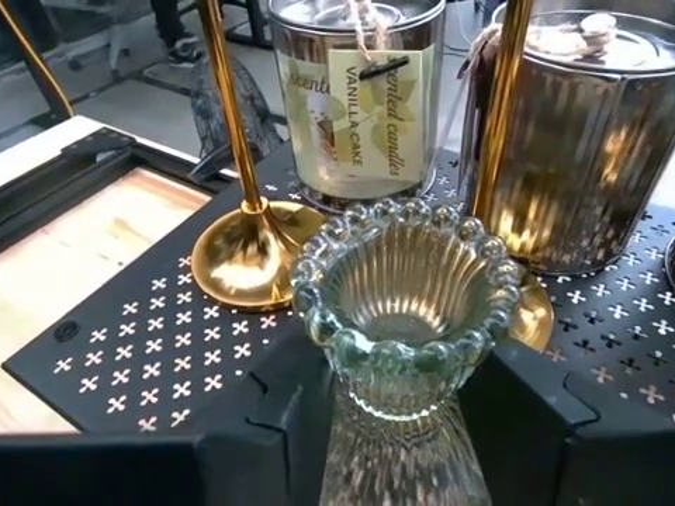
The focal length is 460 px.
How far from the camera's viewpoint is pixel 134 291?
20.5 cm

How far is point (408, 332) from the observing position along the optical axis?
0.09 m

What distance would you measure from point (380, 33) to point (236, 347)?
0.13 metres

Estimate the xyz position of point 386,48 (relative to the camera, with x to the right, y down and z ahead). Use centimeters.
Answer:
(1.8, -7.5, 16.6)

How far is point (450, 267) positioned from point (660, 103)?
110 mm

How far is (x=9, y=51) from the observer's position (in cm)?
308.5

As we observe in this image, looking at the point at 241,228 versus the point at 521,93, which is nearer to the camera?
the point at 521,93

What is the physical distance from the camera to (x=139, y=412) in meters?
0.16

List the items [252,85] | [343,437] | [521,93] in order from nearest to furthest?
[343,437]
[521,93]
[252,85]

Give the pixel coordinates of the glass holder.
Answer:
(390,401)

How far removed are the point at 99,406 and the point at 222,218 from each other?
97 mm

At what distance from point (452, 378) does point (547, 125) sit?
0.376ft

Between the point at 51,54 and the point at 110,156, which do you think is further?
the point at 51,54

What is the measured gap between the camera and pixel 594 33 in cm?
15.5

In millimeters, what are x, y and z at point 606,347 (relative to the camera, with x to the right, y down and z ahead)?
(101, 35, 164)

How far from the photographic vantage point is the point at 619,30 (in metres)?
0.16

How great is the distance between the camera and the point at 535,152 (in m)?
0.16

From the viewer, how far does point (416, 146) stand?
0.580 feet
